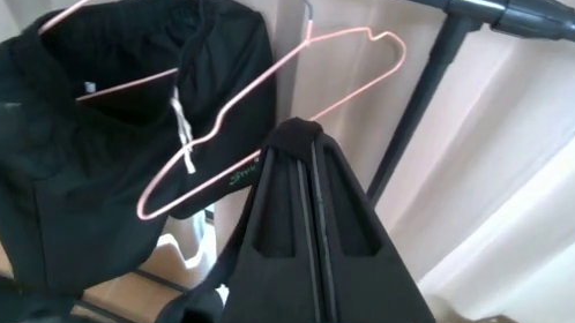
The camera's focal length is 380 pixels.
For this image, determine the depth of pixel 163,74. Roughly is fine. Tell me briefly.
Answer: Estimated at 0.53 metres.
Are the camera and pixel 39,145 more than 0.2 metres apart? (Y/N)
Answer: Y
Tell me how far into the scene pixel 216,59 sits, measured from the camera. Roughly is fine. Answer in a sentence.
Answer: That's 0.54 metres.
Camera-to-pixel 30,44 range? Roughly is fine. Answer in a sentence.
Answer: I'd estimate 0.38 metres.
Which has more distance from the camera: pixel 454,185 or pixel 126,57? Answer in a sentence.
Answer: That's pixel 454,185.
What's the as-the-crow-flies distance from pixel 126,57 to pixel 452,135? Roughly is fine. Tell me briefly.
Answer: Looks like 0.53 metres.
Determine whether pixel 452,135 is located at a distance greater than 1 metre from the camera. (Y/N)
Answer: N
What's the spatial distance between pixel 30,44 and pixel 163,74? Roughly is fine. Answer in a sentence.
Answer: They're about 0.18 metres apart.
